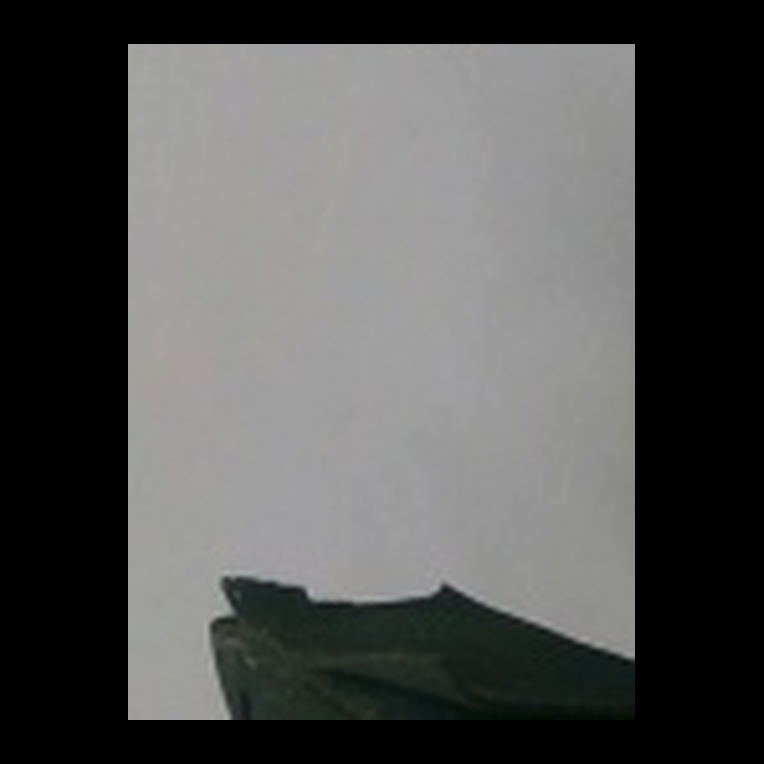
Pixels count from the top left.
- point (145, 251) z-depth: 0.231 metres
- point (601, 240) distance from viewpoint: 0.161 metres
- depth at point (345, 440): 0.190 metres
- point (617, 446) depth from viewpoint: 0.156 metres
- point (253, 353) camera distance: 0.207 metres
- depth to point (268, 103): 0.211 metres
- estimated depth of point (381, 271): 0.188 metres
